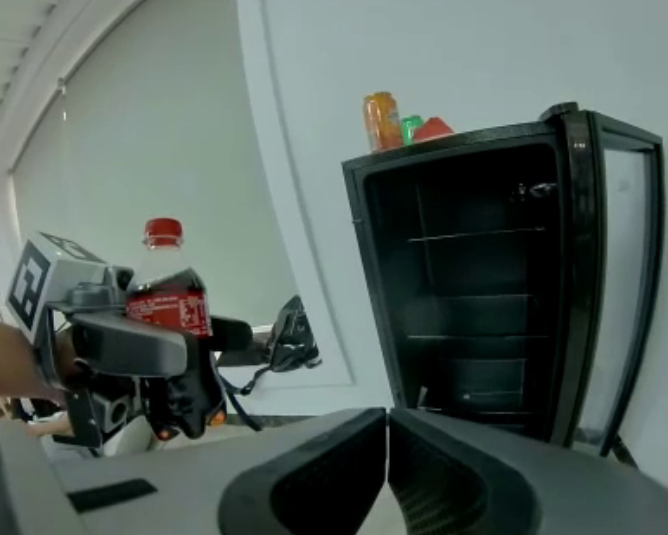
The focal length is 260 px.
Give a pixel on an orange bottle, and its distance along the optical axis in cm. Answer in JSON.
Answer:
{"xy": [381, 120], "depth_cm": 44.2}

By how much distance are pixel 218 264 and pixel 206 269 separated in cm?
9.2

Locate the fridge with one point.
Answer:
(506, 281)

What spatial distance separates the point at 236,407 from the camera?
4.491 feet

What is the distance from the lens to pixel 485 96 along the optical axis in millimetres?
629

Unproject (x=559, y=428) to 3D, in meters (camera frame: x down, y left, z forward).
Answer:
(0.325, -0.436, 0.340)

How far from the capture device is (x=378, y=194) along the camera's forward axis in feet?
1.619

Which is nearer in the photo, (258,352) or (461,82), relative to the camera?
(461,82)

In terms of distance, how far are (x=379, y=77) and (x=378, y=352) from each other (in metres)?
1.003

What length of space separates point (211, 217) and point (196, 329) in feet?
3.705

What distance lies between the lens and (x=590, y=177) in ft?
0.800

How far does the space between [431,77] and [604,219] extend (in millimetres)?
674

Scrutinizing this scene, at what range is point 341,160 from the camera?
84.4 cm

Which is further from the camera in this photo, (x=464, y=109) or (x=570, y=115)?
(x=464, y=109)

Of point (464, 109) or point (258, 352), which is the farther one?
point (258, 352)

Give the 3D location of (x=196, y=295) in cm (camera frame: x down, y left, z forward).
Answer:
(1.9, 10.0, 18.6)

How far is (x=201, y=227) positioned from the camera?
1.217 m

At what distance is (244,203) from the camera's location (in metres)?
1.100

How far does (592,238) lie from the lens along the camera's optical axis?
10.32 inches
